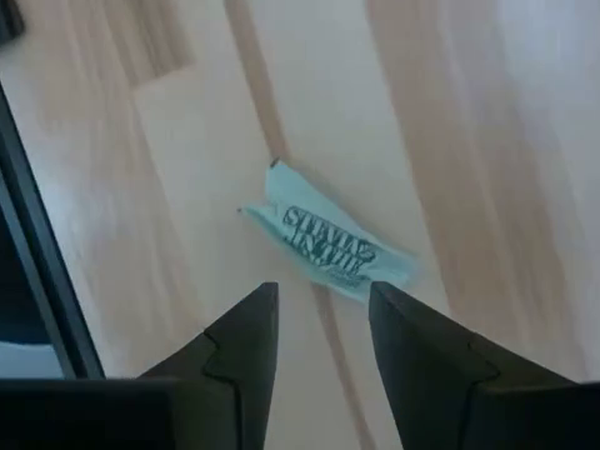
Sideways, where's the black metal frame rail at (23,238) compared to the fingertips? Left 12.2 cm.
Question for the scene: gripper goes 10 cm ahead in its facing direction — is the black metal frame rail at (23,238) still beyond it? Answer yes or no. No.
